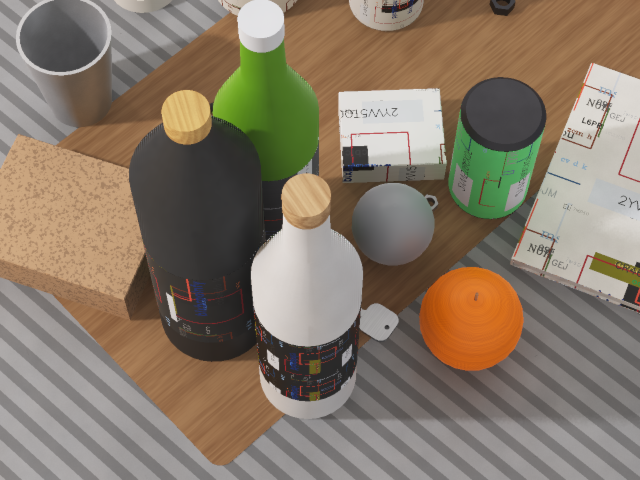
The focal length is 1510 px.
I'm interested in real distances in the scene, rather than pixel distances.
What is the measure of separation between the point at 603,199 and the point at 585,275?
0.236 ft

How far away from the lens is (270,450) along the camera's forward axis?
45.68 inches

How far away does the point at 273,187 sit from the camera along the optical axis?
3.614 feet

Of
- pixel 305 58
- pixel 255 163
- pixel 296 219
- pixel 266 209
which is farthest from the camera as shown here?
pixel 305 58

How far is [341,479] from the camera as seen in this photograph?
1.150 metres

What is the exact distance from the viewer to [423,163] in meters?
1.238

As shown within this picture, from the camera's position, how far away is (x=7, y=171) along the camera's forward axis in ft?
3.997

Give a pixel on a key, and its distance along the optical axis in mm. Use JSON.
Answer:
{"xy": [378, 322], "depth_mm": 1203}

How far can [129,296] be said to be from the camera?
46.50 inches

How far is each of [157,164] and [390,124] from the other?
1.103 feet

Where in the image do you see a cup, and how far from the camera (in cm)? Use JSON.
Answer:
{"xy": [65, 49], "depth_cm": 127.3}

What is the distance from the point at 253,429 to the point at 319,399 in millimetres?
66

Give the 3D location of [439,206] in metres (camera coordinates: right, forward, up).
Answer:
(0.099, 1.253, 0.028)

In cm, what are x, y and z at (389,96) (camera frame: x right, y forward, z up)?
(5.8, 126.6, 12.1)

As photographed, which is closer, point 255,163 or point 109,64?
point 255,163

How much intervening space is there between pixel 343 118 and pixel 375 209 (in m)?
0.111

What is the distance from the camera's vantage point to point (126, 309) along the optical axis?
3.893 ft

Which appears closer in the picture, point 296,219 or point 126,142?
point 296,219

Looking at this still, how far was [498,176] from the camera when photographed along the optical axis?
1177mm
